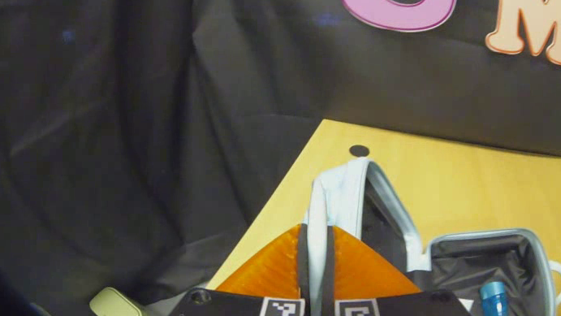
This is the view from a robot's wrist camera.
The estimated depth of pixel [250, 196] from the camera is 1.10 meters.
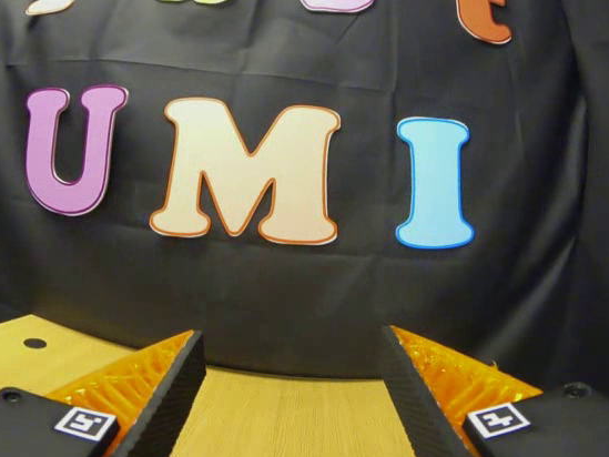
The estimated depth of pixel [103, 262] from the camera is 0.66 meters.
